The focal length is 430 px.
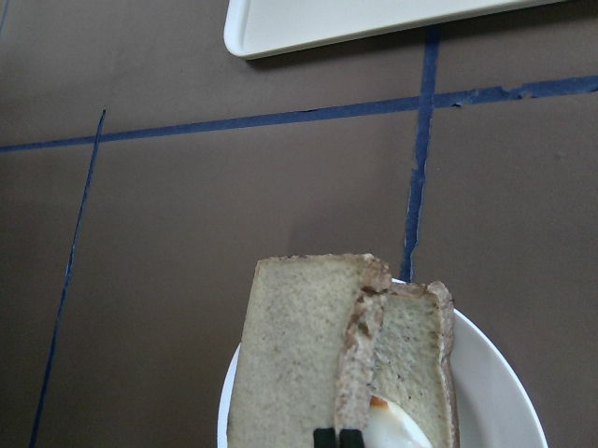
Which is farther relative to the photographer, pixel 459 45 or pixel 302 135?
pixel 302 135

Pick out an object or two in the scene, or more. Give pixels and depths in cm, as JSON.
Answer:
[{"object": "held bread", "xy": [300, 364], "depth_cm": 15.5}]

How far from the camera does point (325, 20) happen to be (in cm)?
35.4

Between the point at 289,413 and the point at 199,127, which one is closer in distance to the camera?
the point at 289,413

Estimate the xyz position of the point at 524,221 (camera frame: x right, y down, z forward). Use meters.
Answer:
(0.129, 0.000, 0.247)

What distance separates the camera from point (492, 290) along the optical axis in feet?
0.817

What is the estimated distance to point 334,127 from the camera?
33.2 centimetres

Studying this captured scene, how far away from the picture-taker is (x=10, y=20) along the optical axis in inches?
29.92

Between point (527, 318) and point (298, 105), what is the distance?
0.753ft

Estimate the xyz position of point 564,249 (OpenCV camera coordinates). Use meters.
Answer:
(0.144, 0.015, 0.233)

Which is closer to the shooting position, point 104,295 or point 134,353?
point 134,353

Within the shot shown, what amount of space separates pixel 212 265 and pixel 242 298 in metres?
0.045

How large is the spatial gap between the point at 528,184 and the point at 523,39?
0.093 m

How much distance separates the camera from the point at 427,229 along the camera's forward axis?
277mm

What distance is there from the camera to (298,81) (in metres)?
0.361

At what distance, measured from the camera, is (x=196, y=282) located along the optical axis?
1.259 ft

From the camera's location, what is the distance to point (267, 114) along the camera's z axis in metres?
0.373

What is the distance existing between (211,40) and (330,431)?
0.403 m
